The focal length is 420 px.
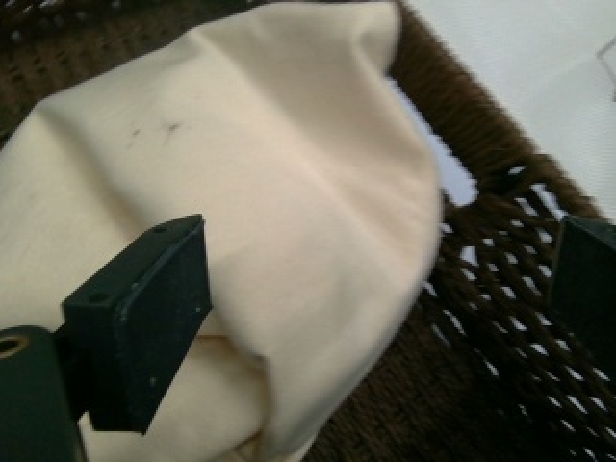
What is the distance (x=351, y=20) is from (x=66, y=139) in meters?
0.15

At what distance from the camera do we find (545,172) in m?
0.17

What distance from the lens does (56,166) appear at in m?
0.21

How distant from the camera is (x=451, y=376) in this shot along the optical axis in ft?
0.72

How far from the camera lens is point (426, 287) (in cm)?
23.7

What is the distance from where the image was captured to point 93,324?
0.220 ft

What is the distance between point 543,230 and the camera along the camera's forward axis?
0.18m

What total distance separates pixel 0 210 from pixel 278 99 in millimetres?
139

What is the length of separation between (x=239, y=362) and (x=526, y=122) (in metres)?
0.25

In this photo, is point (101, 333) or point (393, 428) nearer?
point (101, 333)

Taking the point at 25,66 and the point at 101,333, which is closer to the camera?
the point at 101,333

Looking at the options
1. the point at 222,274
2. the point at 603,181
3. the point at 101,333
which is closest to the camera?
the point at 101,333

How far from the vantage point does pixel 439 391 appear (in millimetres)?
218

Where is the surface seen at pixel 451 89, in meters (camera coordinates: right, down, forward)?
(0.069, -0.068, 0.197)

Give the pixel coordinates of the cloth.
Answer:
[247,193]

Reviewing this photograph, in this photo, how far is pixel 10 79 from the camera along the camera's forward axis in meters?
0.23

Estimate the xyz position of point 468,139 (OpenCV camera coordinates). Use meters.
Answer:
(0.078, -0.045, 0.198)

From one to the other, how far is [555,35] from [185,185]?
1.026ft
